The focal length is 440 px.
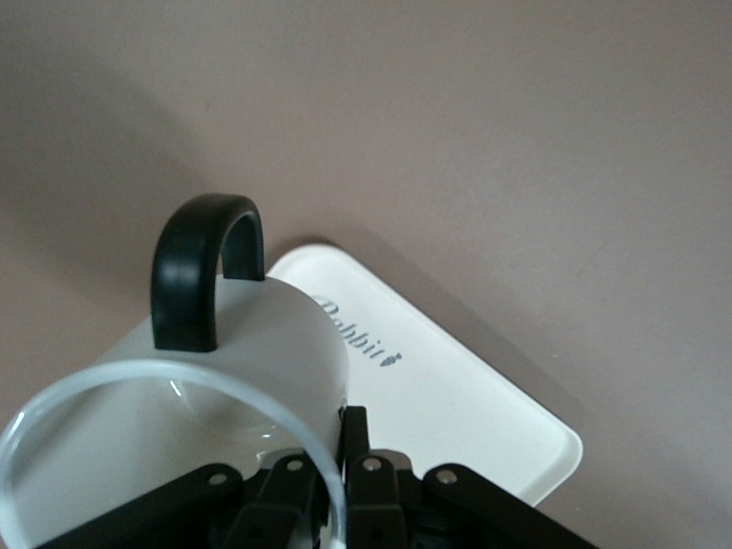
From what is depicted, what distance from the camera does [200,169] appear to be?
0.267 metres

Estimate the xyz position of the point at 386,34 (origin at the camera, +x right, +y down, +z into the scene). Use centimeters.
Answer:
(0.9, -14.1, 25.4)

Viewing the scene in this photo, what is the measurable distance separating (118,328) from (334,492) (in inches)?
9.31

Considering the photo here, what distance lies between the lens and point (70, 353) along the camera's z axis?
0.295m

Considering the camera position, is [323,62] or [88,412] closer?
[88,412]

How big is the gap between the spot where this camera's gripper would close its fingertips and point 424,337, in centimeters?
16.6

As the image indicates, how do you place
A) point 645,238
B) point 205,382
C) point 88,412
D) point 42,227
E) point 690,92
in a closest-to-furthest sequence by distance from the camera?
point 205,382, point 88,412, point 42,227, point 690,92, point 645,238

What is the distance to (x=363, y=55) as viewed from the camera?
256mm

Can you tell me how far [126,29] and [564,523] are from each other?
1.669 feet

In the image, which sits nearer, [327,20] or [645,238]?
[327,20]

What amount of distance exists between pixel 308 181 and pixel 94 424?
178mm

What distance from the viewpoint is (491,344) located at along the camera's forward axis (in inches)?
13.15

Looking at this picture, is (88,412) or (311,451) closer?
(311,451)

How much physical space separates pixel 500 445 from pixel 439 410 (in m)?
0.067

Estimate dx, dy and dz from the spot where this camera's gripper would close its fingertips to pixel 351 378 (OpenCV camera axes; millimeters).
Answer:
(-3, 10, 162)

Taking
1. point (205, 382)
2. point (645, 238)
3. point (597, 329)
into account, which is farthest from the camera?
point (597, 329)

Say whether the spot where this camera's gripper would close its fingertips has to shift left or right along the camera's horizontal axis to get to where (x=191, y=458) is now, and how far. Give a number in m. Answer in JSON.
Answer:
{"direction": "left", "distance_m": 0.061}

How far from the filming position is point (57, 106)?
9.68 inches

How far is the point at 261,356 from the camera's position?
0.119 meters

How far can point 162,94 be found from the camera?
0.250m

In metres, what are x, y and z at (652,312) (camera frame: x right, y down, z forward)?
(0.220, 0.026, 0.342)

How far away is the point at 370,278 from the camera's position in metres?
0.300

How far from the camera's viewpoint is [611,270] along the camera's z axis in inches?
12.78

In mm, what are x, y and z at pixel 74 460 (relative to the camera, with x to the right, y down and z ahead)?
(-94, 58, 140)

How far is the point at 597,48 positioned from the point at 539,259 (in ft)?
0.448

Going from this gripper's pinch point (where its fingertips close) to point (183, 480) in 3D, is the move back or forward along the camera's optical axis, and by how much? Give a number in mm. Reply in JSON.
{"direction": "back", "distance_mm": 55}

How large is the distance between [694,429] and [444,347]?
0.841ft
